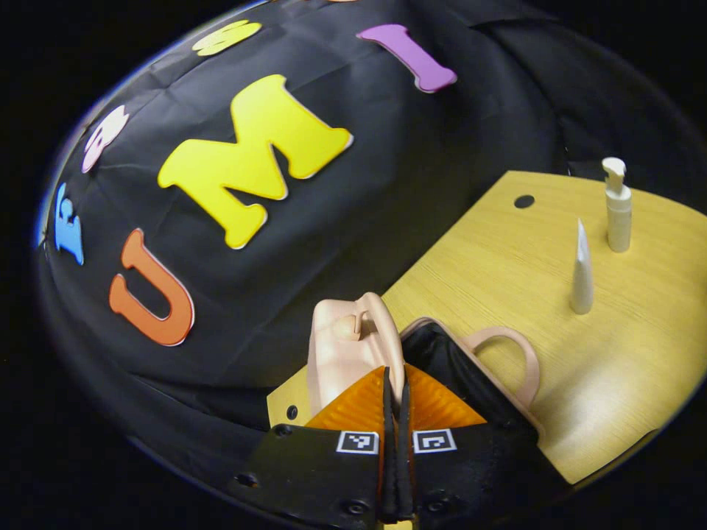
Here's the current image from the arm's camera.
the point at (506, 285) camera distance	36 centimeters
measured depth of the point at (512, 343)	28 centimeters
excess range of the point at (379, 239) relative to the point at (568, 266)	23 centimeters
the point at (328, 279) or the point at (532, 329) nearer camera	The point at (532, 329)
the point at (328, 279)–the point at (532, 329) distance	42 centimeters
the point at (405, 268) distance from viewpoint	56 centimeters
